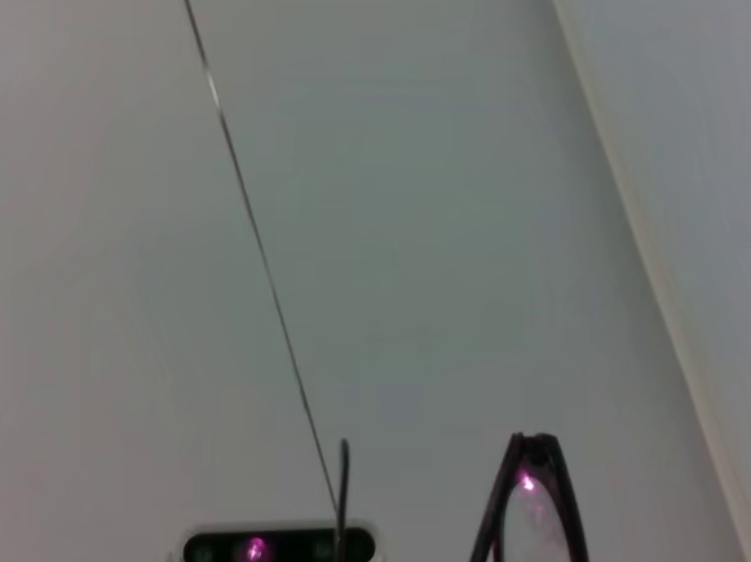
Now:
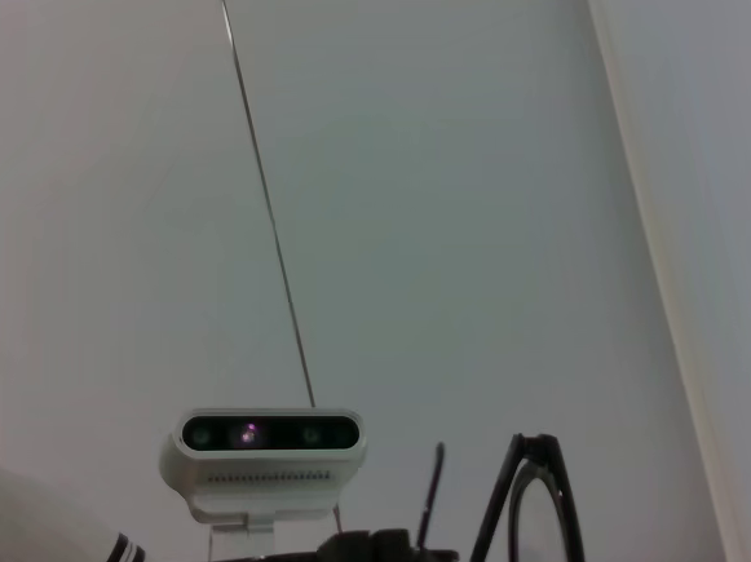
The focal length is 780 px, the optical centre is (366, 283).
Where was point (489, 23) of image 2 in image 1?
[476, 77]
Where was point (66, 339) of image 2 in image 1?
[74, 420]
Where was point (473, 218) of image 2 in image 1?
[474, 269]
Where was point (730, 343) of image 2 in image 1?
[745, 379]
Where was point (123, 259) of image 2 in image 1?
[127, 335]
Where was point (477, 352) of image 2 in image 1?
[488, 404]
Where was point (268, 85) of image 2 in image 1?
[261, 153]
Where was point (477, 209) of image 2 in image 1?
[478, 260]
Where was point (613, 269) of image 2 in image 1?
[619, 310]
